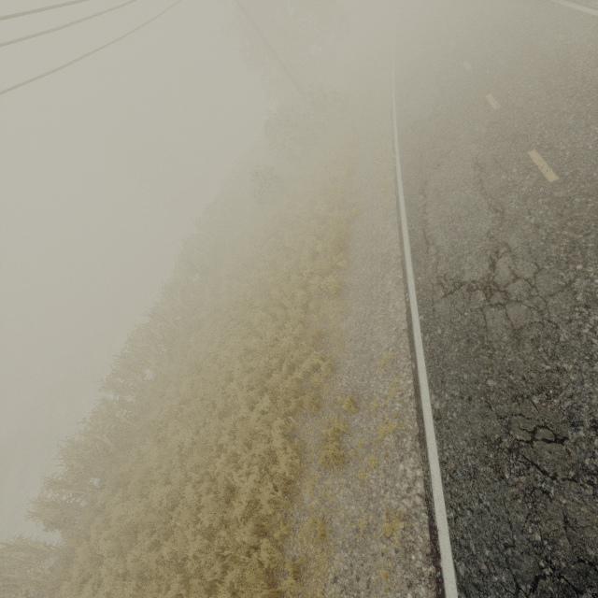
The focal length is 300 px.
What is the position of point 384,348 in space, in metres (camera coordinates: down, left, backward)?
(1.24, -2.16, -7.56)

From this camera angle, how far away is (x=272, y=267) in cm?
1512

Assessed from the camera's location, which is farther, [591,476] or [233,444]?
[233,444]

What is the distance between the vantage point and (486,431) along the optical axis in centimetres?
497

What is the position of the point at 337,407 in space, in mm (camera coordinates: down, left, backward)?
(2676, -953, -7352)

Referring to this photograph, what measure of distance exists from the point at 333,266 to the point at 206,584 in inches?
374

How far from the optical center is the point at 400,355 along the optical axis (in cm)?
710

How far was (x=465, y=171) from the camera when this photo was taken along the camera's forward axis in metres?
9.38

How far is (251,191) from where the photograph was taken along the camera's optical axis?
70.0ft

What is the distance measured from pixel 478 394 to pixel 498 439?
786 millimetres

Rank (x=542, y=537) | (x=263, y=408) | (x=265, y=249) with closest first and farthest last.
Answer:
(x=542, y=537) < (x=263, y=408) < (x=265, y=249)

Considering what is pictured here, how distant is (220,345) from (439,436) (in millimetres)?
9476

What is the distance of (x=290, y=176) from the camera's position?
2173 centimetres

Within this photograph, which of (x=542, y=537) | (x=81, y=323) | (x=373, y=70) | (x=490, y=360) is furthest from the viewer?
(x=81, y=323)

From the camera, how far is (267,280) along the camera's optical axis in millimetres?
13133

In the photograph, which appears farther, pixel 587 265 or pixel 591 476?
pixel 587 265

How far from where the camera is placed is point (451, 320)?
6.61 m

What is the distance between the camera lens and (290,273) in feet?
40.8

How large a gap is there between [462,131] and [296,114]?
1544 cm

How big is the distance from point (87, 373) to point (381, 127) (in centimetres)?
2984
